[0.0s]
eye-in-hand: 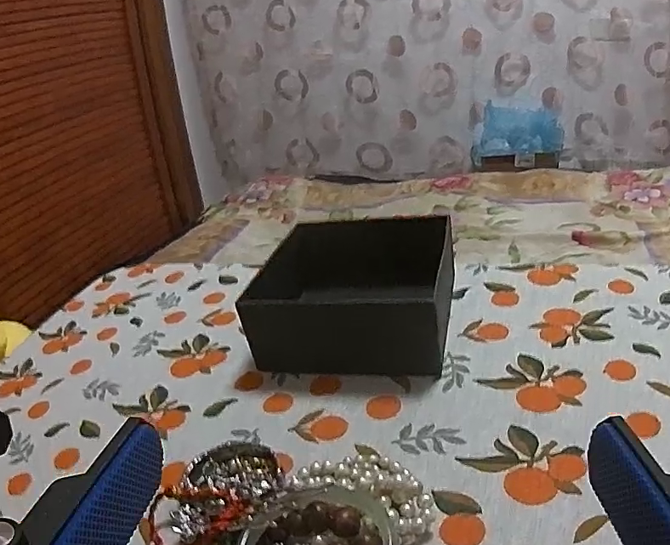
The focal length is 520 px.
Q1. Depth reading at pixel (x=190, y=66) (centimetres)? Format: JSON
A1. {"result_cm": 229}

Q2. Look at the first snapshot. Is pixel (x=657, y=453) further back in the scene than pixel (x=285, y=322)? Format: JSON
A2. {"result": false}

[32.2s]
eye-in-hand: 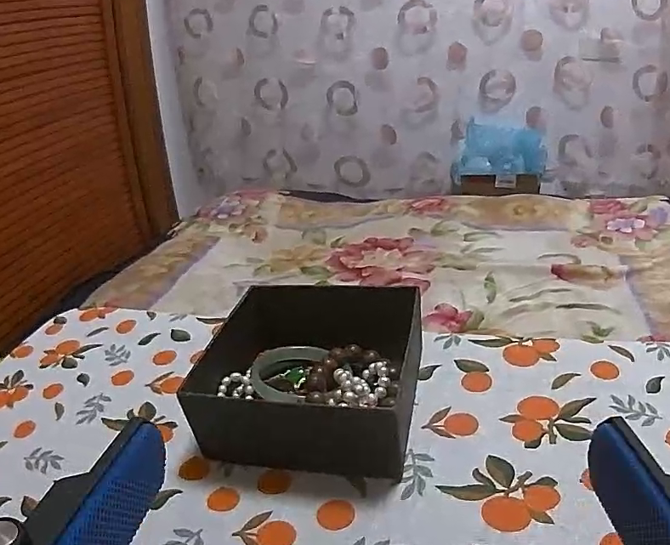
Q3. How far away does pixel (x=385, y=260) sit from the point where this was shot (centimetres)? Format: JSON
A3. {"result_cm": 122}

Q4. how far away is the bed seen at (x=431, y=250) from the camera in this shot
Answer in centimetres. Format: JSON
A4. {"result_cm": 123}

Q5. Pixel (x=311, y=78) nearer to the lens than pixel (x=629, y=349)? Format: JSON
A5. {"result": false}

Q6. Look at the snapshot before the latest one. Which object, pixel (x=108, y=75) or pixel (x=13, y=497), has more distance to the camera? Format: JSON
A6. {"result": "pixel (x=108, y=75)"}

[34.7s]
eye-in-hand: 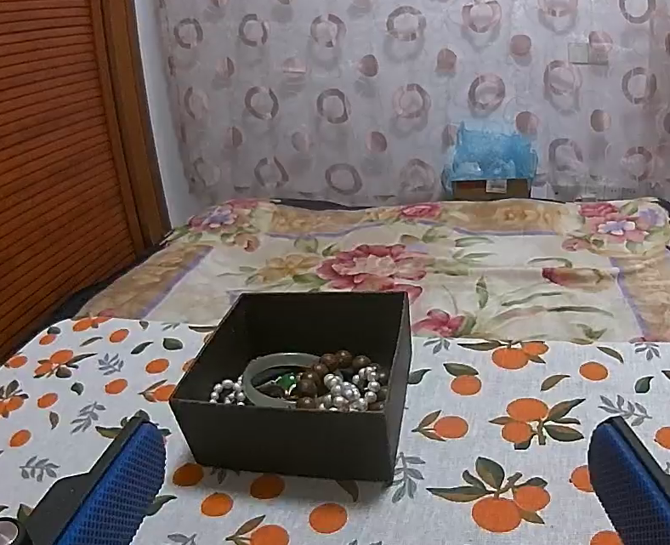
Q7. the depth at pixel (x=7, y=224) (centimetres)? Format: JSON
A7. {"result_cm": 98}

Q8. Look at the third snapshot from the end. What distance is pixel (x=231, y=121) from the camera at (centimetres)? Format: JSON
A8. {"result_cm": 238}

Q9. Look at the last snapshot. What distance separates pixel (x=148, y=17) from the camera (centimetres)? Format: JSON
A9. {"result_cm": 210}

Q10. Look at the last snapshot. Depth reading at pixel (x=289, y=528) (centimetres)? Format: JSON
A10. {"result_cm": 26}

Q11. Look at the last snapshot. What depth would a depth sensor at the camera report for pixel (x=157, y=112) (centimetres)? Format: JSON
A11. {"result_cm": 222}

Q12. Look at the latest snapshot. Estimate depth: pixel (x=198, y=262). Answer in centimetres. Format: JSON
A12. {"result_cm": 128}

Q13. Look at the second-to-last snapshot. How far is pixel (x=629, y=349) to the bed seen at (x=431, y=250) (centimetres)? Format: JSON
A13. {"result_cm": 90}

